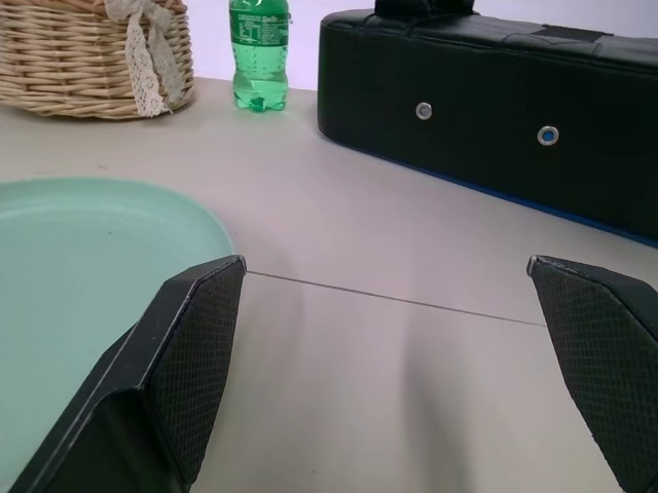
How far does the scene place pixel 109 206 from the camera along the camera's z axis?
0.796ft

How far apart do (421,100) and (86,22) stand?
0.285 m

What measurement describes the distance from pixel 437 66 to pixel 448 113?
36 millimetres

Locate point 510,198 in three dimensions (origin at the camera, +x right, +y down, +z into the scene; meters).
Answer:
(0.151, -0.038, 0.328)

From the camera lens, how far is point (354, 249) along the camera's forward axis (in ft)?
0.833

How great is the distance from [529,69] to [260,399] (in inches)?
10.51

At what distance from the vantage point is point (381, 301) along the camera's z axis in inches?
8.50

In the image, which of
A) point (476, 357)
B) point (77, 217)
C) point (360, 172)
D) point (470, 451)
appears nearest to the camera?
point (470, 451)

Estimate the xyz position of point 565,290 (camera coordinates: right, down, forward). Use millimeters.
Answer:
(52, 10, 87)

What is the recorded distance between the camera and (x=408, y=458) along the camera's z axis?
0.477 feet

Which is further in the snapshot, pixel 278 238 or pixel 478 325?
pixel 278 238

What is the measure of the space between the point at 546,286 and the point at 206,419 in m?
0.081

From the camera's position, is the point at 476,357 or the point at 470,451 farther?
the point at 476,357

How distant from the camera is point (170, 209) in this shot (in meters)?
0.237

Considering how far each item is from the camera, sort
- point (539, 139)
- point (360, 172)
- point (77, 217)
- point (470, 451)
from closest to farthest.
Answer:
point (470, 451), point (77, 217), point (539, 139), point (360, 172)

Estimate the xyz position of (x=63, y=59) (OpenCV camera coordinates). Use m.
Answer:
(-0.225, -0.161, 0.347)

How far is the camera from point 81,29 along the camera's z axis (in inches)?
13.31

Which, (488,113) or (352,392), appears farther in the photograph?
(488,113)

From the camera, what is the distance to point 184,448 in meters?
0.066

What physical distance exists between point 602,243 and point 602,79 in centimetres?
11.4

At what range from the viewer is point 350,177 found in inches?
13.68

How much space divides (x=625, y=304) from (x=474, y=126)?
26.7cm

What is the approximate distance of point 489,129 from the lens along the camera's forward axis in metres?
0.304
